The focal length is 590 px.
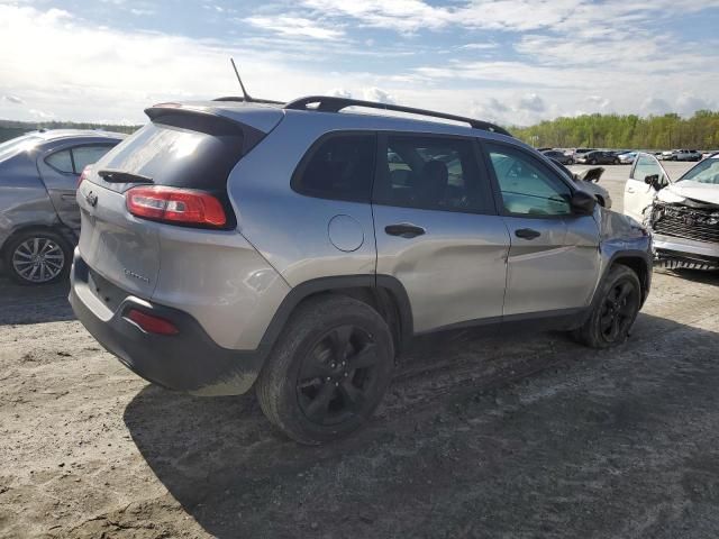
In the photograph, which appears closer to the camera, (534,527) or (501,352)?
(534,527)

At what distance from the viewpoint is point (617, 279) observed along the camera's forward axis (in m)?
4.89

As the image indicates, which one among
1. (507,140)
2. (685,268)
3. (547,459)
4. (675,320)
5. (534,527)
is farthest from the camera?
(685,268)

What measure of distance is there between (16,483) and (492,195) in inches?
122

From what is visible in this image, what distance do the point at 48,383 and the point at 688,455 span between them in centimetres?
395

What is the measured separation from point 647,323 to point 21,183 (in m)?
6.45

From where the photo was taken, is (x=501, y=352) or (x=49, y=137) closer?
(x=501, y=352)

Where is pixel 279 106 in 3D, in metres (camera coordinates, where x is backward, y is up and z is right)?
(-3.37, 0.93, -0.46)

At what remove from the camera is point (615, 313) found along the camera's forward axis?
5.02m

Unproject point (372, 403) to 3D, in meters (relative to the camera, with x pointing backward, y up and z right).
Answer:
(-3.44, -0.78, 0.07)

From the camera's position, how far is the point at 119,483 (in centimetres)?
287

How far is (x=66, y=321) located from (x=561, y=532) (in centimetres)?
432

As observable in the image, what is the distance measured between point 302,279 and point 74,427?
1.63 metres

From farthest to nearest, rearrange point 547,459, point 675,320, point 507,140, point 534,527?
point 675,320 > point 507,140 > point 547,459 > point 534,527

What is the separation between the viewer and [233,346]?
2.87 meters

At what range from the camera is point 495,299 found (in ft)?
12.9

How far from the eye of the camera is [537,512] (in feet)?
9.14

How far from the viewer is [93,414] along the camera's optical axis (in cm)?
352

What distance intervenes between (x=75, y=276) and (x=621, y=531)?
3225 mm

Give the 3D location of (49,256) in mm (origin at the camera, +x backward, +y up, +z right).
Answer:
(-6258, 136, -3263)

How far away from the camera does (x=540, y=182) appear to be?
4281 millimetres

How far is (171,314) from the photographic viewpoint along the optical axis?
276cm

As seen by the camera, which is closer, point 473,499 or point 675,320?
point 473,499
